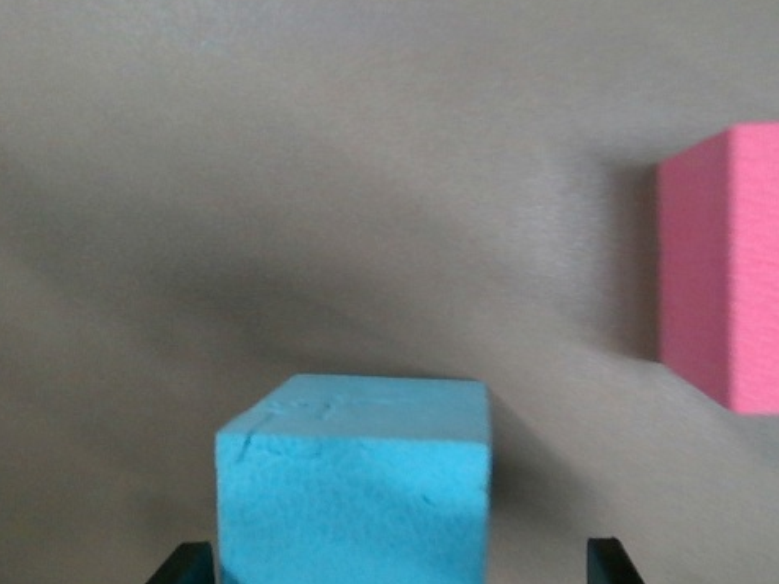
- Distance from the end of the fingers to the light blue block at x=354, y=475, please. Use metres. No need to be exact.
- 0.05 m
